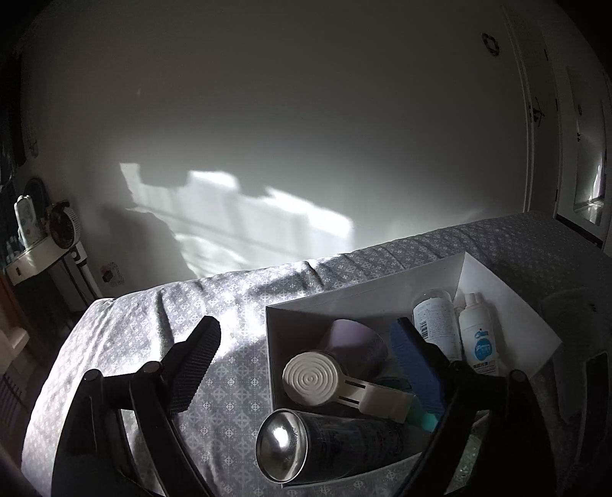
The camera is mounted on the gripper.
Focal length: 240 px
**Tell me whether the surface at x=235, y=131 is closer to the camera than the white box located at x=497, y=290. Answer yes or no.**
no

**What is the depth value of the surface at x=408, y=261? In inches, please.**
Estimated at 18.1 in.

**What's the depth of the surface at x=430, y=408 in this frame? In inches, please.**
Somewhere near 2.4 in.

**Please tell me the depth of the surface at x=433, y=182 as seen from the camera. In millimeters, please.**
Approximately 1088 mm.

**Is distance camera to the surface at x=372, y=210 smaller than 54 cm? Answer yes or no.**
no

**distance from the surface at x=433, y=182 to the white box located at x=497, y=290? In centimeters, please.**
The distance is about 107.5 cm.

